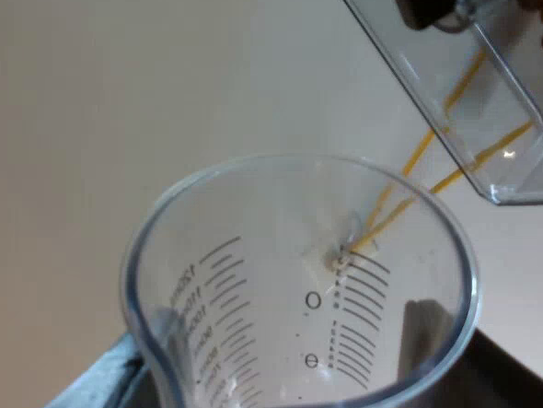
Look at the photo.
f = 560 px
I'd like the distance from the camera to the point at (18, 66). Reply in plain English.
About 78 cm from the camera.
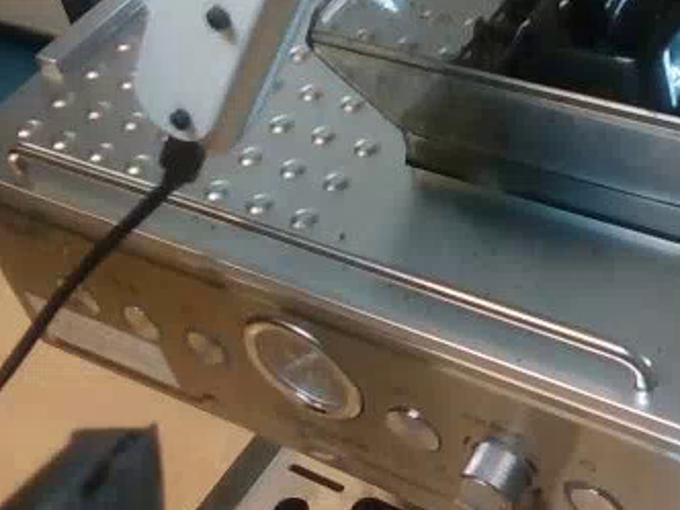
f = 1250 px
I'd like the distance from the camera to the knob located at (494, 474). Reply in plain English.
About 37 cm from the camera.
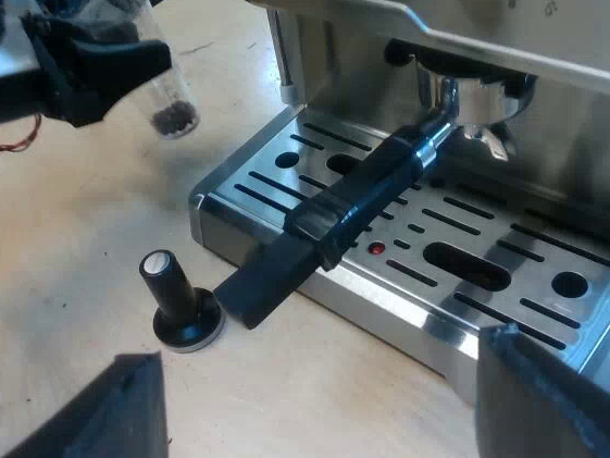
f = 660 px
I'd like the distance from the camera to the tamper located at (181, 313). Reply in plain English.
About 46 cm from the camera.
